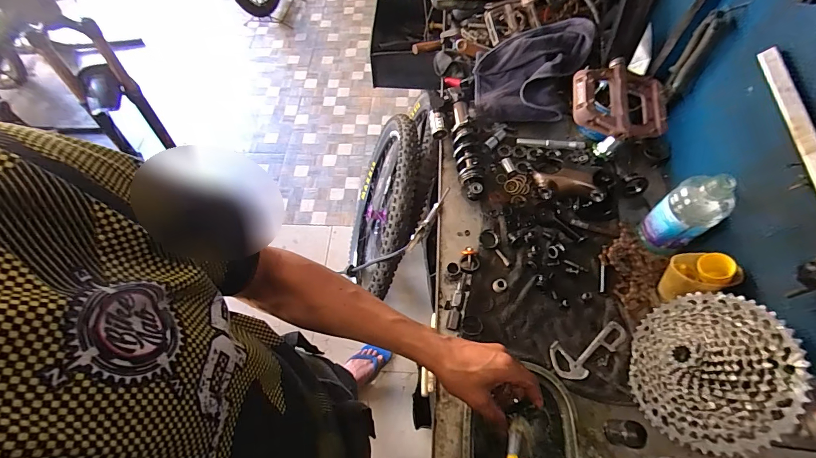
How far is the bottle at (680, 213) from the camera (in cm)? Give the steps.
Edges: (641, 239), (735, 178)
Actual span ≈ 17.5 cm
Span in the image = √((735 − 641)² + (239 − 178)²) = 112 px
Focal length ≈ 370 px
Depth = focal length × actual span / span in the image = 370 × 17.5 / 112 = 57.8 cm
